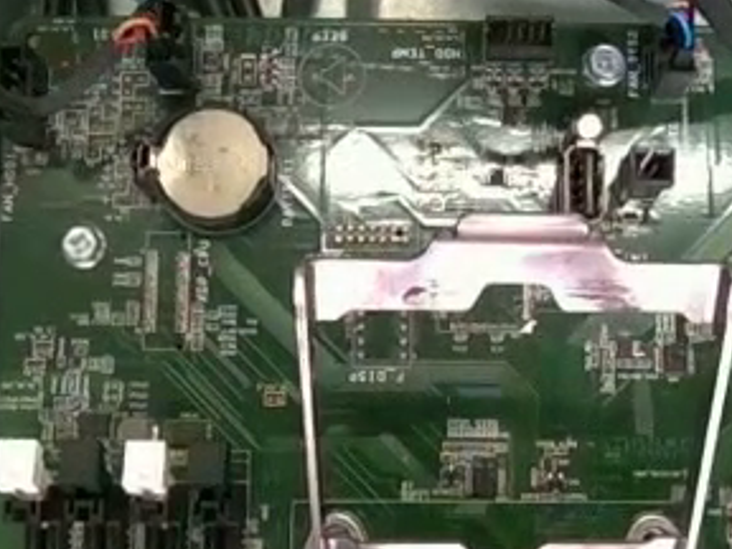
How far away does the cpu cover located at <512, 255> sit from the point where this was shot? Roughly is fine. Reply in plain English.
About 14 cm from the camera.
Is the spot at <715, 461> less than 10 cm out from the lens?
no
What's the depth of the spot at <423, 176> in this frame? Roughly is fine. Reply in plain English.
Estimated at 19 cm.
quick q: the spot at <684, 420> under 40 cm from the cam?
yes
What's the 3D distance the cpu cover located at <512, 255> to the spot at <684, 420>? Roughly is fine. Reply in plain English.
Roughly 6 cm.
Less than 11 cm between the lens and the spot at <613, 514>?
no
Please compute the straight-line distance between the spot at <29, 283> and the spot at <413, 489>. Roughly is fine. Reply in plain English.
roughly 8 cm
